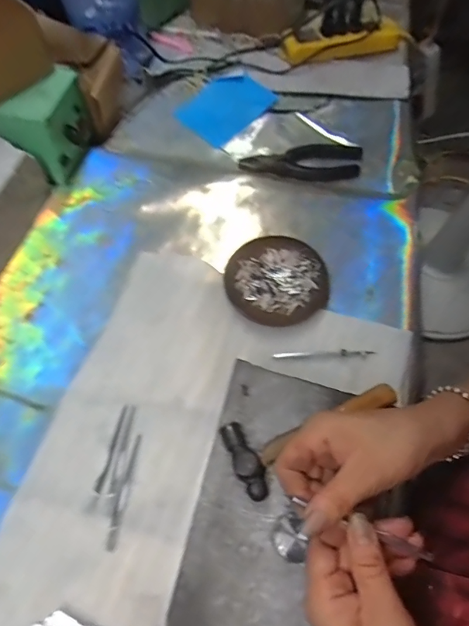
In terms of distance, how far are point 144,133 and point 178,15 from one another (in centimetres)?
28.9

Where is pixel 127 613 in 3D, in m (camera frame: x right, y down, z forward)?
(-0.093, 0.260, 0.399)

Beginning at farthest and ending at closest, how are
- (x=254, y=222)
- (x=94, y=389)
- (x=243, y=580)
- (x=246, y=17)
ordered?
(x=246, y=17) → (x=254, y=222) → (x=94, y=389) → (x=243, y=580)

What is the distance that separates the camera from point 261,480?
0.37 m

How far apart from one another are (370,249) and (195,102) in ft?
1.19

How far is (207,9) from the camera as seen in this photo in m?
0.79

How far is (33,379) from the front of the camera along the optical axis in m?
0.49

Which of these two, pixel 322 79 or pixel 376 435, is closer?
pixel 376 435

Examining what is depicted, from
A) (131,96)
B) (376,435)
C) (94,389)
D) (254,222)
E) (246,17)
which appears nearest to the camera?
(376,435)

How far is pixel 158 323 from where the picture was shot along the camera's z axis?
511 millimetres

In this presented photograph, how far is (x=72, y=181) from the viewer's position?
24.03 inches

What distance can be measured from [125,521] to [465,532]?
28.3 centimetres

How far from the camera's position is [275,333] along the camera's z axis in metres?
0.50

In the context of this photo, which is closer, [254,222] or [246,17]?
[254,222]

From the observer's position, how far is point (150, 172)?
0.60m

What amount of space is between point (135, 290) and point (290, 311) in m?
0.18

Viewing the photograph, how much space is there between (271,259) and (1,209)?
1.022 ft

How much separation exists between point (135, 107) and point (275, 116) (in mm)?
208

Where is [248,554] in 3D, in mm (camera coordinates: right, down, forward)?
(11, 191, 364)

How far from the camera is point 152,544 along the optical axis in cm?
41.2

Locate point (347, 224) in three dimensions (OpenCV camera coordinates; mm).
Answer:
(138, -108, 564)

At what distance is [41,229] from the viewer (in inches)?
22.78

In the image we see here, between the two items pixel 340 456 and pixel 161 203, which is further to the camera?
pixel 161 203
